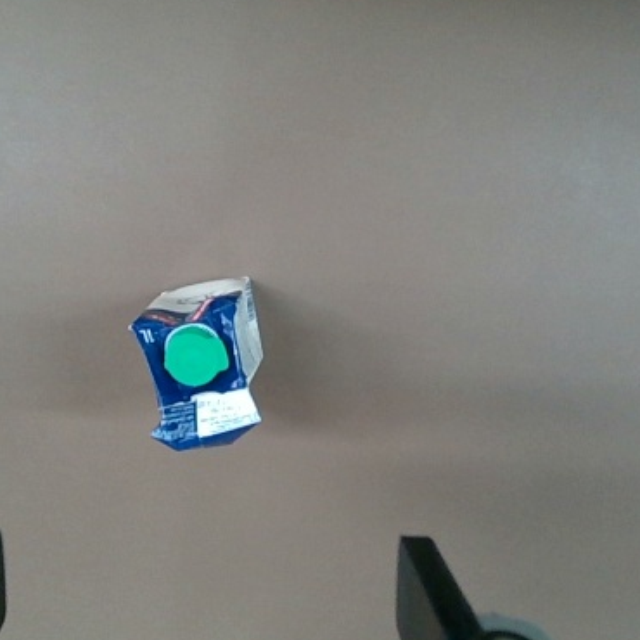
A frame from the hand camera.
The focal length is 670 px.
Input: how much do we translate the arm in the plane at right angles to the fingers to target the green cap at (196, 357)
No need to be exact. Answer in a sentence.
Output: The end effector points straight at the green cap at (196, 357) after shifting 0.02 metres left and 0.01 metres up.
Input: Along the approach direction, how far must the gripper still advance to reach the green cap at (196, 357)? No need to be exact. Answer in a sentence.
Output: Along the gripper's pointing direction, the green cap at (196, 357) lies ahead of the fingertips by 0.21 metres.
